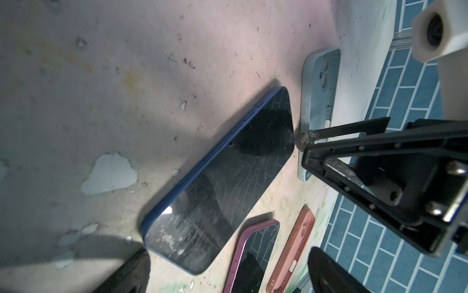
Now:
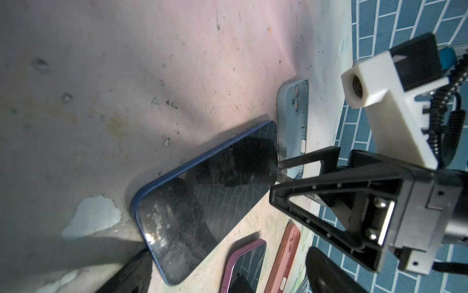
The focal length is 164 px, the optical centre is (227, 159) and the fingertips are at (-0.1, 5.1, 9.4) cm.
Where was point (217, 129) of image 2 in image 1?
[236, 97]
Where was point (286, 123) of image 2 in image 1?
[310, 99]
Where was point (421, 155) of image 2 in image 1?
out of view
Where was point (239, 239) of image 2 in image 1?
[252, 216]
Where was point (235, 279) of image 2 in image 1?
[244, 257]
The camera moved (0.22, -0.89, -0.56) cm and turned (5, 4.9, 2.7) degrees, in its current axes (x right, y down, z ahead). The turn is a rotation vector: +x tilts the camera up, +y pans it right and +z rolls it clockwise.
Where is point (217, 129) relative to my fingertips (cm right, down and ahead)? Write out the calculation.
Match in image 1: (236, 97)
Lens distortion: small, but non-square pixels can throw off triangulation
Estimated depth ≈ 12.3 cm
Right of the camera ≈ -0.8 cm
Down from the camera ≈ -2.1 cm
From the fingertips = (right, down, depth) - fingertips = (-0.8, -2.1, 12.3) - (-0.1, 5.1, 9.4) = (-0.7, -7.2, 2.9) cm
Is that point where the fingertips would close? no
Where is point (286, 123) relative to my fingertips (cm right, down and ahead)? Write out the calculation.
Match in image 1: (310, 99)
Lens distortion: small, but non-square pixels can throw off triangulation
Estimated depth ≈ 20.1 cm
Right of the camera ≈ 7.2 cm
Down from the camera ≈ -4.2 cm
From the fingertips = (right, down, depth) - fingertips = (7.2, -4.2, 20.1) - (-0.1, 5.1, 9.4) = (7.3, -9.3, 10.7) cm
Is that point where the fingertips would close? no
